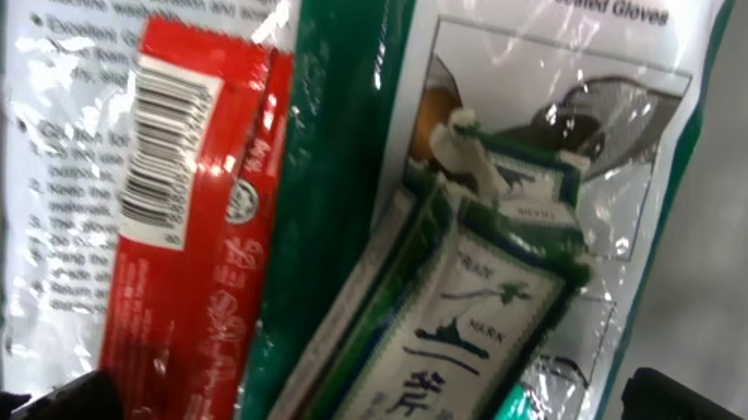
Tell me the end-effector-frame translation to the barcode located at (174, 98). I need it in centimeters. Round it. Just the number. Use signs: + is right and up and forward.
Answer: [-3, 5, 2]
